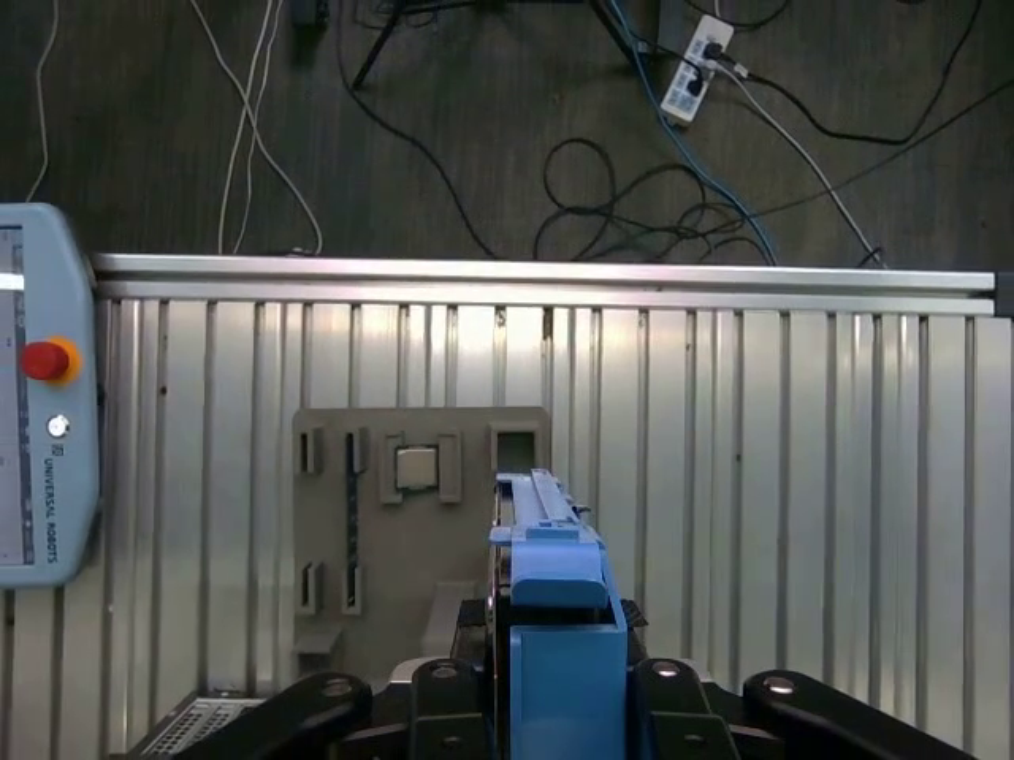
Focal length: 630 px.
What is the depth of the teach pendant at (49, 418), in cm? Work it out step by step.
Real size ~ 29.2 cm
Endpoints: (49, 206), (49, 585)
Apparent size = 585 - 206 = 379 px
Depth = focal length * real size / apparent size = 630 * 29.2 / 379 = 48.5 cm
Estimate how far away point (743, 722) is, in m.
0.110
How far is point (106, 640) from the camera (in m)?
0.515
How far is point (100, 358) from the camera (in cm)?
51.6
